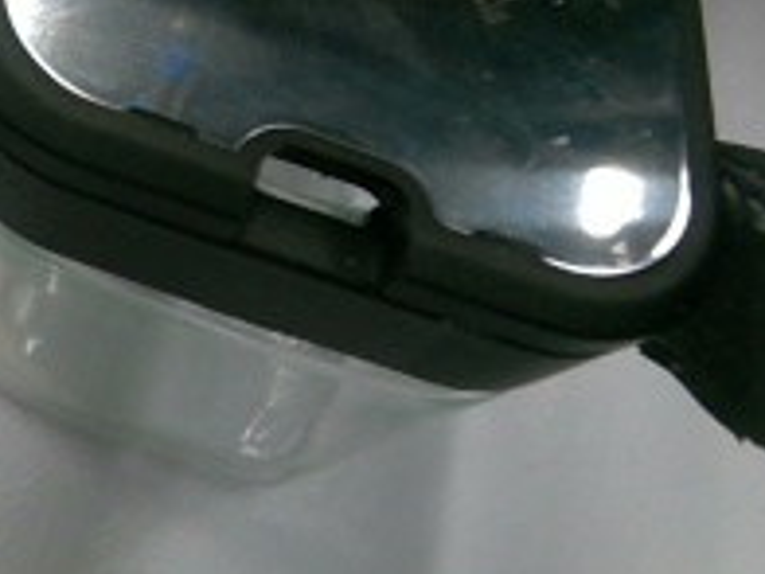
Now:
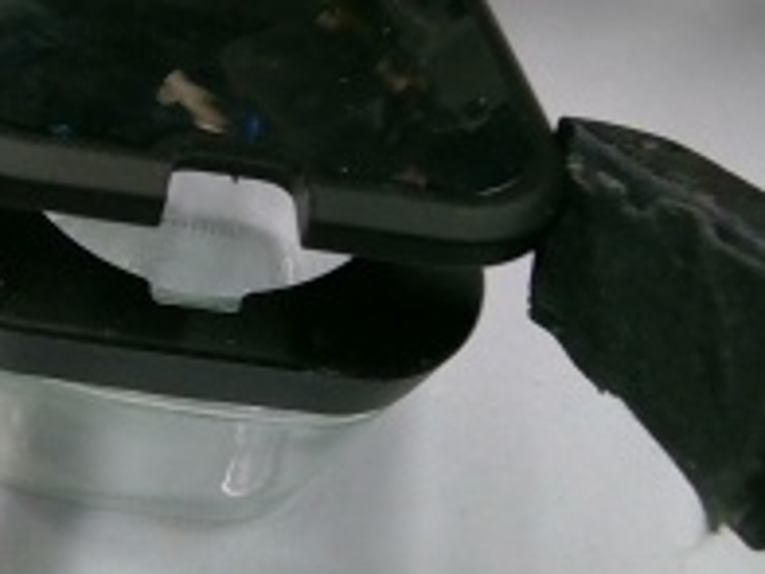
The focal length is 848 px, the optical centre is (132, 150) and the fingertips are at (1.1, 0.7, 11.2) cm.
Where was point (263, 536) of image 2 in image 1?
[278, 504]
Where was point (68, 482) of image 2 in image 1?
[63, 398]
